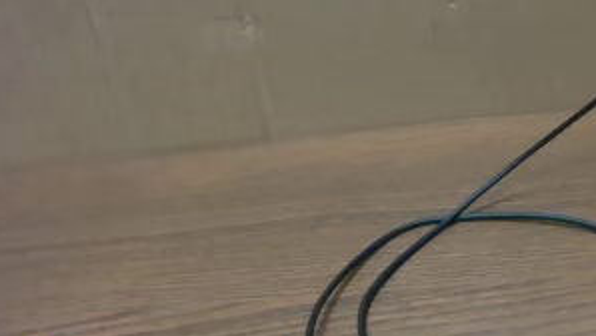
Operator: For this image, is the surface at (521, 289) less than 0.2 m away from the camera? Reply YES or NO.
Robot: NO.
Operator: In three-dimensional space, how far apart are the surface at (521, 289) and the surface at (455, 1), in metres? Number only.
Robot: 0.292
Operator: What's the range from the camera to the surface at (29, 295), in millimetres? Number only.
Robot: 500
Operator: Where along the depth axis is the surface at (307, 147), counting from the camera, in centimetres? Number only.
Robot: 62.7
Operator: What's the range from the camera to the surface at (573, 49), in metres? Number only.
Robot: 0.560
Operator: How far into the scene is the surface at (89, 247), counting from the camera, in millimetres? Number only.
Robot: 544
